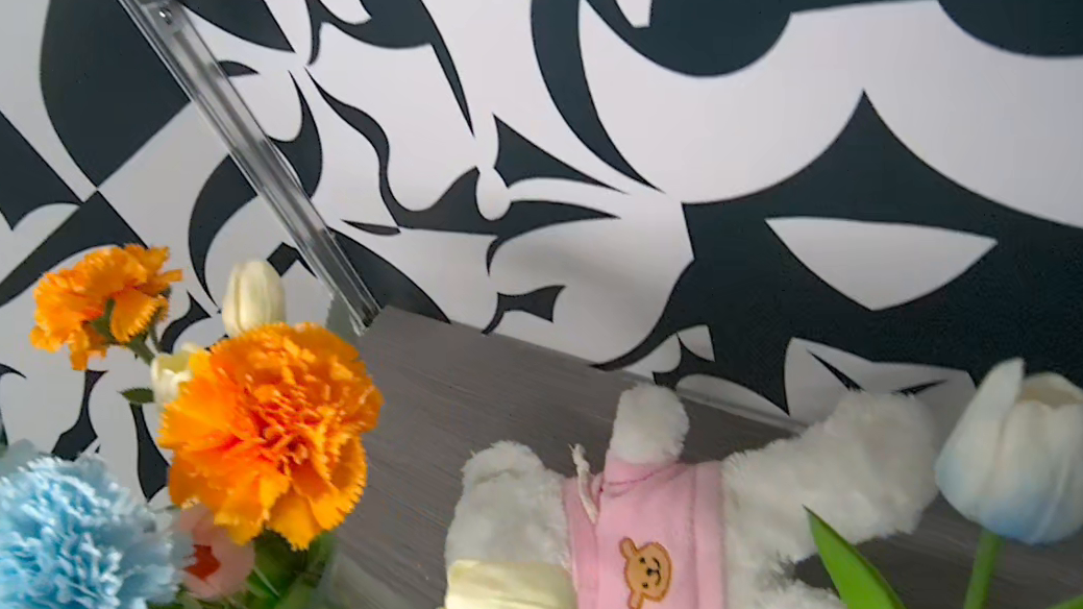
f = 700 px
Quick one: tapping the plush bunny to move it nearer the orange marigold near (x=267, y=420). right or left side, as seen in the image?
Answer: Right.
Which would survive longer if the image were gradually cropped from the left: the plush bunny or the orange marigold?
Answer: The plush bunny.
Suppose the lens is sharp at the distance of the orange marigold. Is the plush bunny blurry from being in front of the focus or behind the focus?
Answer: Behind the focus.
